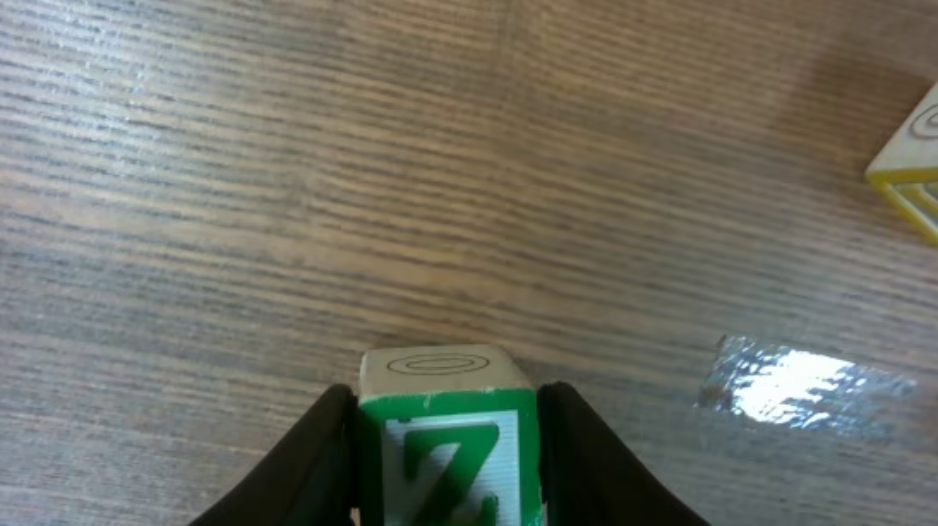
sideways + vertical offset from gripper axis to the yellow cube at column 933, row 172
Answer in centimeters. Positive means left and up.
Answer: [-10.2, 3.0]
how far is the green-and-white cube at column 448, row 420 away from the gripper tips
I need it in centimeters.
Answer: 1.3
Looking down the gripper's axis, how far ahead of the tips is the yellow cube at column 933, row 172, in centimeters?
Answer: 3.8
